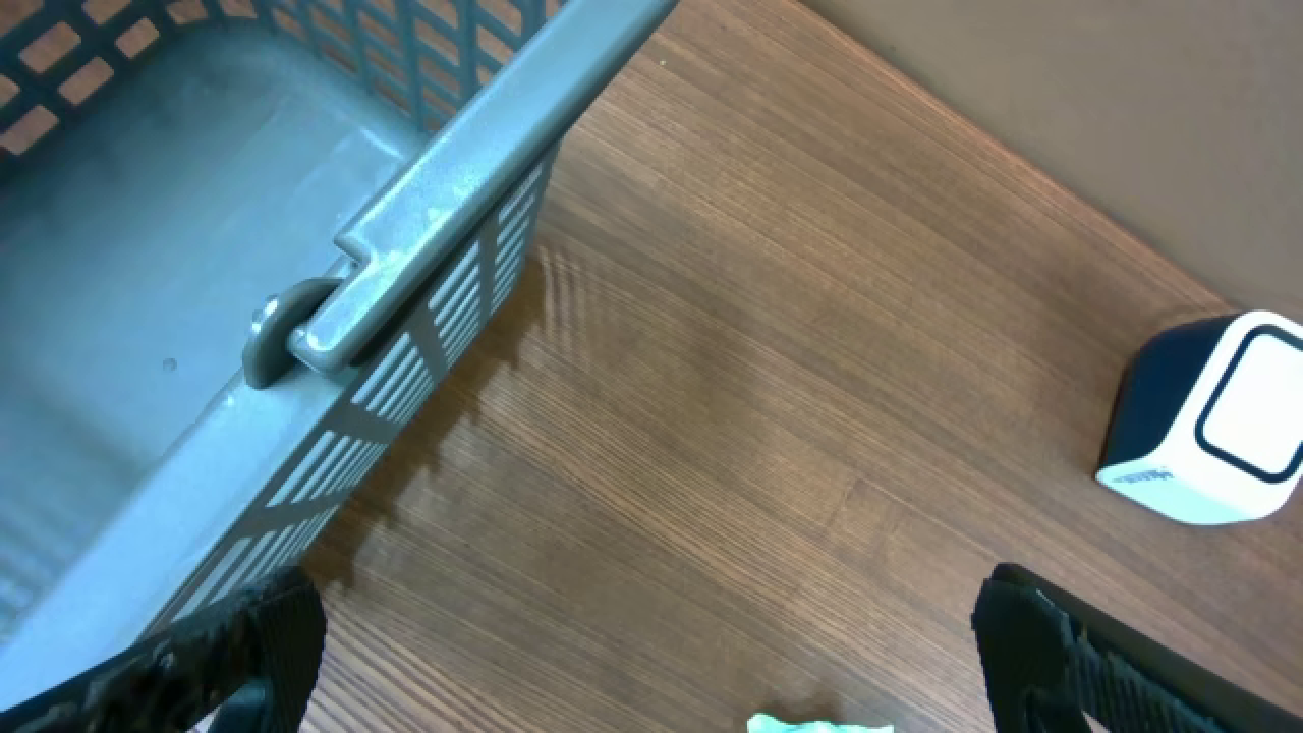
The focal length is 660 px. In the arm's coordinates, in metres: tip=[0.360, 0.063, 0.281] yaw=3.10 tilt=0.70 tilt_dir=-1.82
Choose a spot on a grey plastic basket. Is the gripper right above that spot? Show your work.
Grey plastic basket: pixel (224, 149)
Where the gripper would land: (557, 541)
Error right in the picture ≈ -0.193 m
Error up in the picture ≈ 0.207 m
Picture right, in the arm's axes = (cos(yaw), sin(yaw)) = (cos(3.10), sin(3.10)) = (-0.999, 0.042)
Picture up, in the arm's axes = (-sin(yaw), cos(yaw)) = (-0.042, -0.999)
Move = error right × picture right + error up × picture up = -0.193 × (-0.999, 0.042) + 0.207 × (-0.042, -0.999) = (0.184, -0.215) m
Goal = tip + move = (0.360, 0.063) + (0.184, -0.215) = (0.544, -0.152) m
Length of the move = √(0.184² + (-0.215)²) = 0.283 m
Lined up (within 0.02 m)? 0.283 ≥ 0.02, so no
